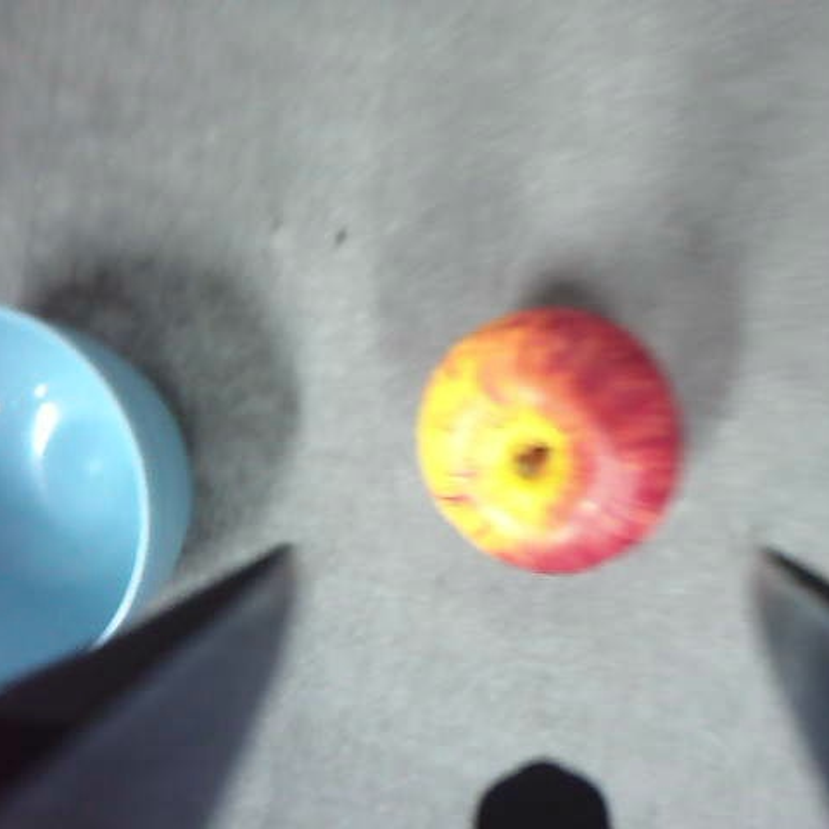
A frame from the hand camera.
[request] In an unaltered print of this photo, which half, right or left, should you tell a friend to check for the apple at x=550, y=439?
[reply] right
[request] After the wrist spins the camera 180 degrees about its viewing axis, where does the apple at x=550, y=439 appear, left or right?
[reply] left
